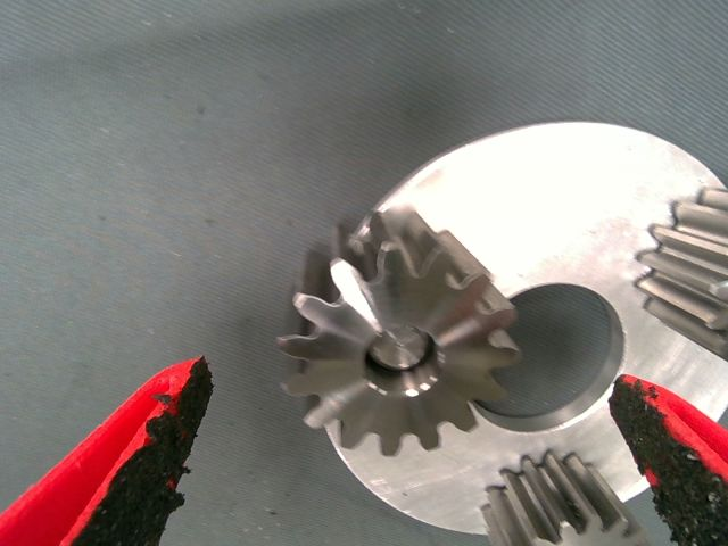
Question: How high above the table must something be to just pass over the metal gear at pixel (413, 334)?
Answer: ~3.9cm

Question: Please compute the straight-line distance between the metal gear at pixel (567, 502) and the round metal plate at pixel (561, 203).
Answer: ~9.3cm

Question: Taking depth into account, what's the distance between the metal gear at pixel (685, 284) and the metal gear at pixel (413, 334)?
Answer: ~8.3cm

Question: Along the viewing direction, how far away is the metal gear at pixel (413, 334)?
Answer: ~10.1cm

